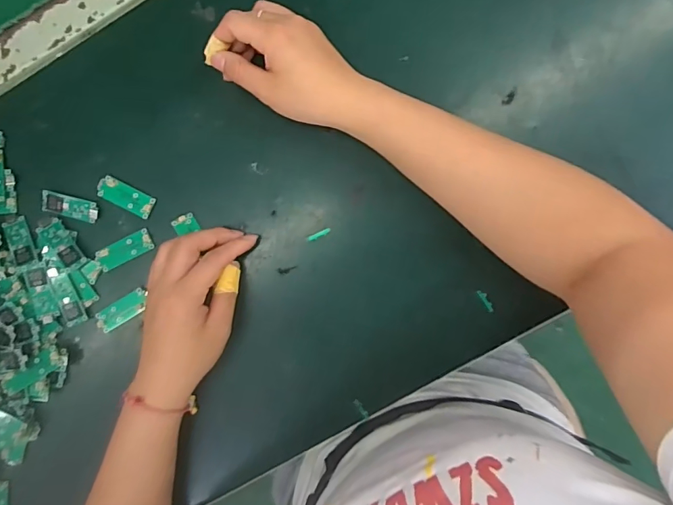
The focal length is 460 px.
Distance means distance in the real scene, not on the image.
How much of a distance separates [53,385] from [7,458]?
0.07m

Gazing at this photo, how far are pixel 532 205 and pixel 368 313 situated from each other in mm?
148

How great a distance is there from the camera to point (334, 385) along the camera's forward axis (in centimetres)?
39.4

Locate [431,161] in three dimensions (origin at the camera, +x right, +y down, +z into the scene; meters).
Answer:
(0.069, -0.068, 0.348)

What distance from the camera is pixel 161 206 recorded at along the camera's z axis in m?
0.38

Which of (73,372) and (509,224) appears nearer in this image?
(509,224)

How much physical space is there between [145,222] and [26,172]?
4.71 inches

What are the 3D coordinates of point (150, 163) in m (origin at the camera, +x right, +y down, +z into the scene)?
(-0.161, -0.077, 0.385)

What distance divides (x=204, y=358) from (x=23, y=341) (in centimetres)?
16.0

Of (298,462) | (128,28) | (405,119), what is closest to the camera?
(405,119)

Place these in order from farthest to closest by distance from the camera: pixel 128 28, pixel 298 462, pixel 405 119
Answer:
1. pixel 298 462
2. pixel 128 28
3. pixel 405 119

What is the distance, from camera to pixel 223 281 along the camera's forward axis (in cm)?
35.4

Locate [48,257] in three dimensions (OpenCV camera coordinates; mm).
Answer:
(-243, 4, 372)

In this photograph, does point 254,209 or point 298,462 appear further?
point 298,462

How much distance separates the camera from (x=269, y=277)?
385 millimetres

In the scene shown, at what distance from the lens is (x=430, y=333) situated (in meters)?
0.39

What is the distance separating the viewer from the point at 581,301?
1.068ft

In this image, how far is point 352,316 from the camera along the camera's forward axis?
39.3 cm

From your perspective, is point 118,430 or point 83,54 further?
point 83,54

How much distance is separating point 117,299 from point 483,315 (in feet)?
0.99

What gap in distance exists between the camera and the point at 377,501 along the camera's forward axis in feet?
0.89

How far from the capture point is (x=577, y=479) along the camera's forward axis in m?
0.24
